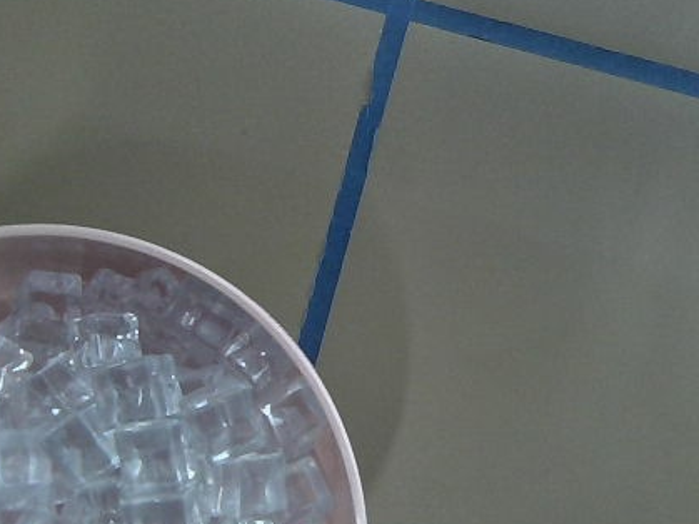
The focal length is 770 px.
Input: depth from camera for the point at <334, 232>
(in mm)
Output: 334 mm
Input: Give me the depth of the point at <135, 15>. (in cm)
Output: 33.6 cm
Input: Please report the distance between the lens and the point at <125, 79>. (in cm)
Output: 33.8 cm
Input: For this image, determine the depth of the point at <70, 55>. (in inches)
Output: 13.3 in
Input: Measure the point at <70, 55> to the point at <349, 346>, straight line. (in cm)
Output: 17.3 cm
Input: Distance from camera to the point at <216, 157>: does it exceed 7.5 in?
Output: Yes
